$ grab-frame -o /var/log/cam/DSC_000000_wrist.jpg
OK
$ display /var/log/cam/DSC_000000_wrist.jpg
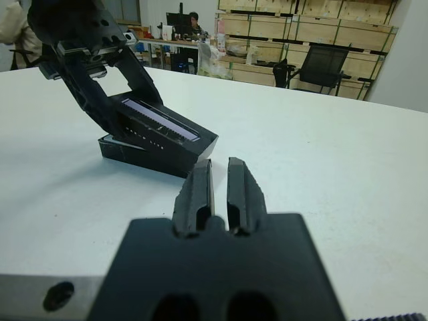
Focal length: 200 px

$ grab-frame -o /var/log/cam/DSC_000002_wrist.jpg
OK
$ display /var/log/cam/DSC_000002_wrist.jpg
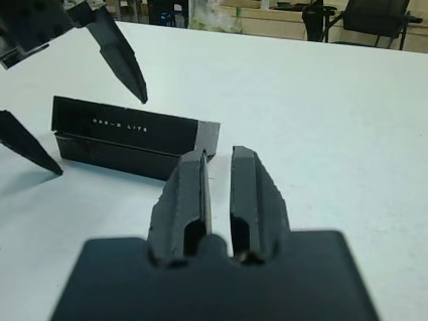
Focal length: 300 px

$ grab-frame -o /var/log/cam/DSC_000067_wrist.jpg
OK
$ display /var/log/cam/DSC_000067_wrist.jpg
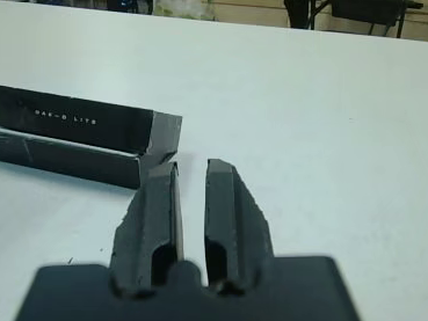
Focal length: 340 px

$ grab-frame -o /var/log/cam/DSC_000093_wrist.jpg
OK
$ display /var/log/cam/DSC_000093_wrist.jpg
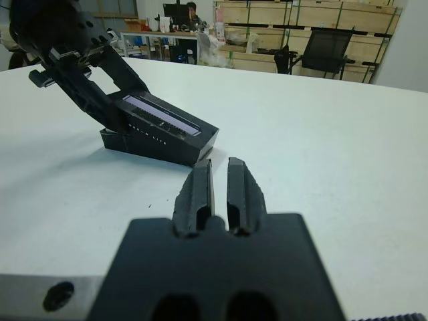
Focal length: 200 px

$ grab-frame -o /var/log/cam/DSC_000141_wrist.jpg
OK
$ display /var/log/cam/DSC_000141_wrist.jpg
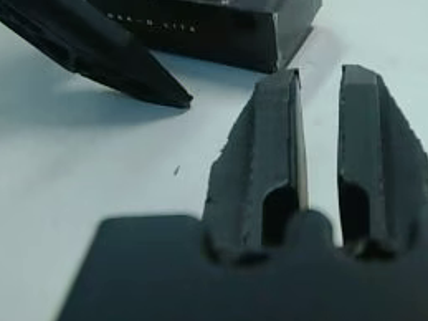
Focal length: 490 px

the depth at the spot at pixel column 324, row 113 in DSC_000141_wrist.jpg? That's 18.3 cm.
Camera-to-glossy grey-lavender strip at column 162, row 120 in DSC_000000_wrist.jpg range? 21.6 cm, roughly.
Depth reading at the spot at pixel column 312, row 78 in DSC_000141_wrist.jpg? Estimated at 20.0 cm.
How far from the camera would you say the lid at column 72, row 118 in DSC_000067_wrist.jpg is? 21.3 cm.
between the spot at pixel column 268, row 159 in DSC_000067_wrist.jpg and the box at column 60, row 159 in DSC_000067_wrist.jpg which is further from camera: Probably the spot at pixel column 268, row 159 in DSC_000067_wrist.jpg.
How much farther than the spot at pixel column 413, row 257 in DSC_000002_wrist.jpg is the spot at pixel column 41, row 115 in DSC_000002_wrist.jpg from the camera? That's about 14.2 cm.
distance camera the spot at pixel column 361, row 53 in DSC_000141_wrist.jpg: About 21.0 cm.
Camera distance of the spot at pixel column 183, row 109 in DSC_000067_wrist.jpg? Somewhere near 32.2 cm.
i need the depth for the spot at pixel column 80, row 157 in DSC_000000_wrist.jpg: Somewhere near 22.8 cm.
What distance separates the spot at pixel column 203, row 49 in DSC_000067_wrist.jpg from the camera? Roughly 51.3 cm from the viewpoint.
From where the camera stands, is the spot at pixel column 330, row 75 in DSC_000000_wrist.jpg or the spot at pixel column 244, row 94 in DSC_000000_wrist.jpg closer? Closer: the spot at pixel column 244, row 94 in DSC_000000_wrist.jpg
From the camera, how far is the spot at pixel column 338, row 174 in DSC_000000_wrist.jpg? That's 25.0 cm.
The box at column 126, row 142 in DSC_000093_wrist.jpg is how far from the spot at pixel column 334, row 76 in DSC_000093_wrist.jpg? About 243.0 cm, straight-line.
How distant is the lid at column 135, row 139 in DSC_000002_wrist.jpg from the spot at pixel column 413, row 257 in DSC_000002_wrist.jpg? Just about 19.0 cm.
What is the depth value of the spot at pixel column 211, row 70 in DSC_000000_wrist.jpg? It's 275.4 cm away.
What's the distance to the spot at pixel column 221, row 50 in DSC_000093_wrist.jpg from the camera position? The spot at pixel column 221, row 50 in DSC_000093_wrist.jpg sits about 260.2 cm away.
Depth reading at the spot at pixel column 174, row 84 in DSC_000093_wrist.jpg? The camera is 47.7 cm from the spot at pixel column 174, row 84 in DSC_000093_wrist.jpg.
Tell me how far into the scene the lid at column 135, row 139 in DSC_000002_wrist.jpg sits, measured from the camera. Looks like 21.5 cm.
